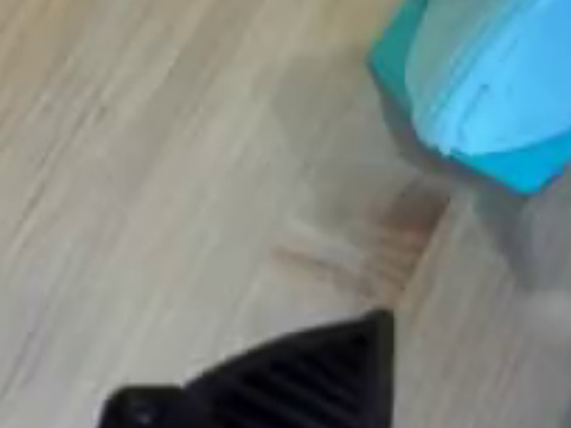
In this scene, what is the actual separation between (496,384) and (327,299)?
0.064m

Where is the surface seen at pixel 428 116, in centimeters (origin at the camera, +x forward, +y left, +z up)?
(32.4, -4.6, 3.1)

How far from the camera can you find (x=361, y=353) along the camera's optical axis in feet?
0.570

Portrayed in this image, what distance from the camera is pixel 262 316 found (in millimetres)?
337

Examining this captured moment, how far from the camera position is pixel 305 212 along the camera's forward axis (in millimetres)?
350

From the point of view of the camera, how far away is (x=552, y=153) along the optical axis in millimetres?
340

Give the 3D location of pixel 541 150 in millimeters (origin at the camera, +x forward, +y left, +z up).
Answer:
(339, -86, 21)

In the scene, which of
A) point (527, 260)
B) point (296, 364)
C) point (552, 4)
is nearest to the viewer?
point (296, 364)

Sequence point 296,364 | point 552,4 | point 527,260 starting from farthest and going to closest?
point 527,260 → point 552,4 → point 296,364

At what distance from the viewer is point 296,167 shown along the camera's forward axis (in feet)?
1.162

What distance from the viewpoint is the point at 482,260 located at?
0.350 m

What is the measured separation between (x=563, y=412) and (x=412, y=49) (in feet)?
0.435

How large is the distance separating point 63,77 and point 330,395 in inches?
8.65

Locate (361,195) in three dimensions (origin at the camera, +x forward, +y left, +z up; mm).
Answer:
(353, -27, 6)

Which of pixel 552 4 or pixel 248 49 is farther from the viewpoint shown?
pixel 248 49

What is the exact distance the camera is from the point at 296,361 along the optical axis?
0.562 ft

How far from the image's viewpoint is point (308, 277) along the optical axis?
13.49 inches

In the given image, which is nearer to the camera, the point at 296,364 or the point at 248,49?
the point at 296,364

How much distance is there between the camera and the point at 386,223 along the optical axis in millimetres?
351

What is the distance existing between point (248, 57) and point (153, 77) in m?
0.034

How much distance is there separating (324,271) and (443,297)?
41mm

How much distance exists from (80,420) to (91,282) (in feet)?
0.144
